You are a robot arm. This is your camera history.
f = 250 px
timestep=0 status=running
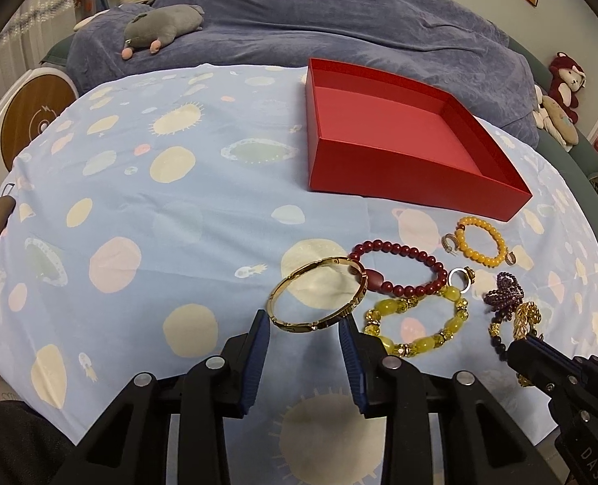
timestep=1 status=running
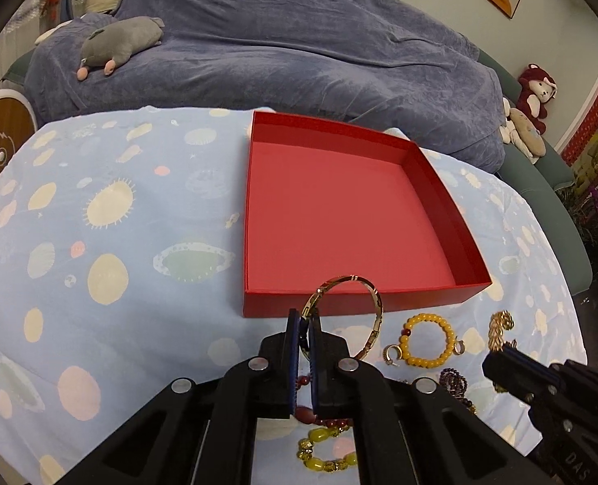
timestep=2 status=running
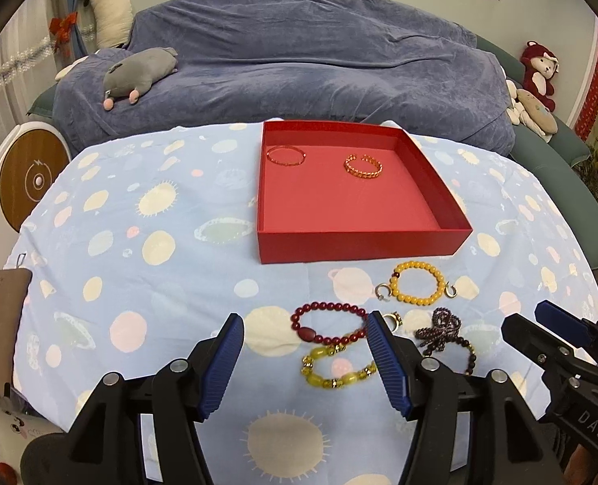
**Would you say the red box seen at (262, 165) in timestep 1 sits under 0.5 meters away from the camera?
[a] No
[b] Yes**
[b]

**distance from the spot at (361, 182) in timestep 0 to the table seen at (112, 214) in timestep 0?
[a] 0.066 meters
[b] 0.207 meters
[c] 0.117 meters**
[b]

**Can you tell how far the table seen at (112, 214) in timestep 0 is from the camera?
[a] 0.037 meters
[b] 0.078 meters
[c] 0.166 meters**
[c]

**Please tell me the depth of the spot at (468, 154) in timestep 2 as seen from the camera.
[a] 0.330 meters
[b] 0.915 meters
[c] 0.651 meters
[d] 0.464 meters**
[d]

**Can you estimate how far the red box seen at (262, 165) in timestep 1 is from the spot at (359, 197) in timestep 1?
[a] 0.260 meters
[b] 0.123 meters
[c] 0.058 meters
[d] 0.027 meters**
[b]

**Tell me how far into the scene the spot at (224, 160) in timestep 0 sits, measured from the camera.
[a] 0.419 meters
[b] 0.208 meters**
[b]

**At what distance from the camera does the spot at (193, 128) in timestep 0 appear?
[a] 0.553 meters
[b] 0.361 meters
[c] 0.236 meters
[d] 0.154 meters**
[c]

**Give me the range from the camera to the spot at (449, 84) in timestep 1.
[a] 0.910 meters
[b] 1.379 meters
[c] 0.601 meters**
[a]

